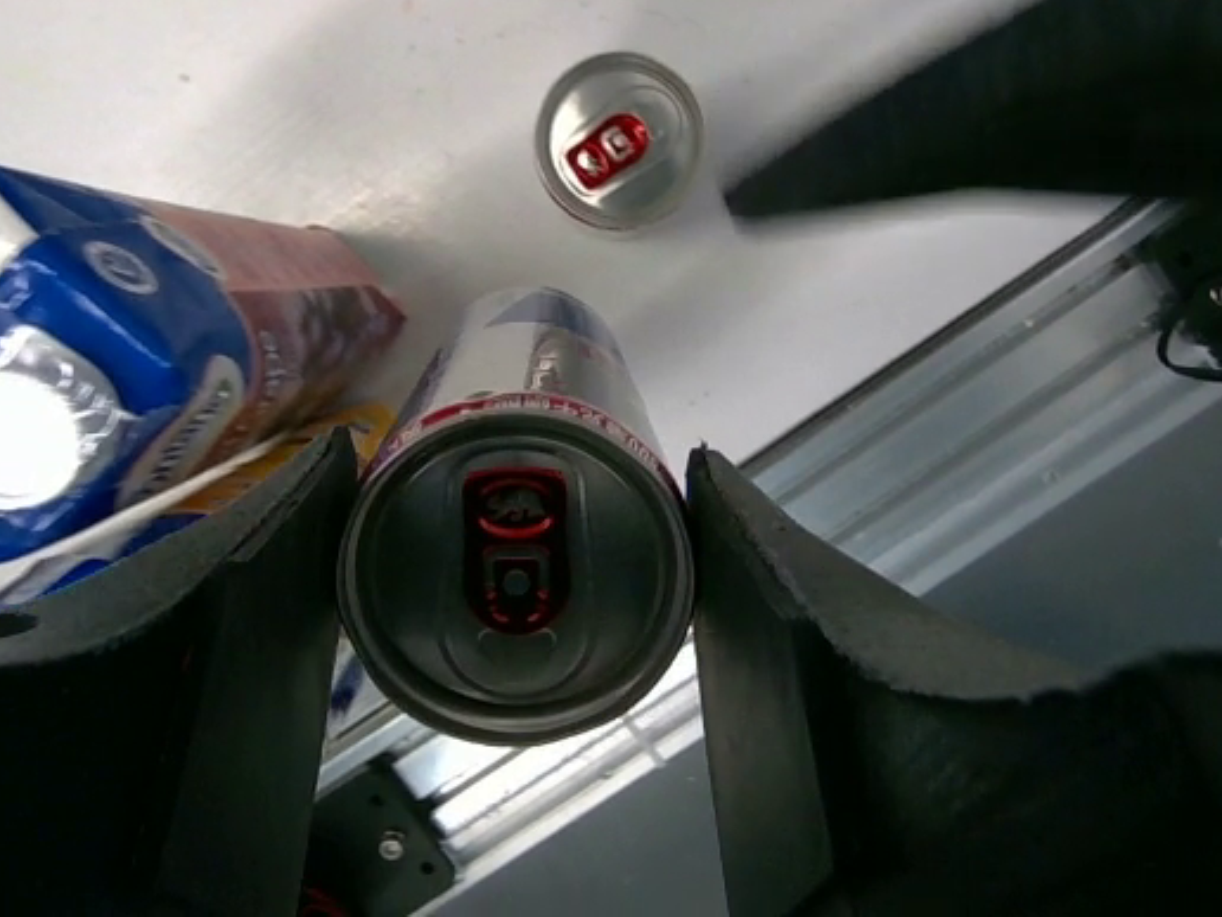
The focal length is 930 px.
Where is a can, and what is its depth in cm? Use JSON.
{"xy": [517, 567], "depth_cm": 12.9}
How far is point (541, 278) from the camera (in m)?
0.412
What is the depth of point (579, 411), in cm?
13.0
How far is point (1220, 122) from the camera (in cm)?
7.7
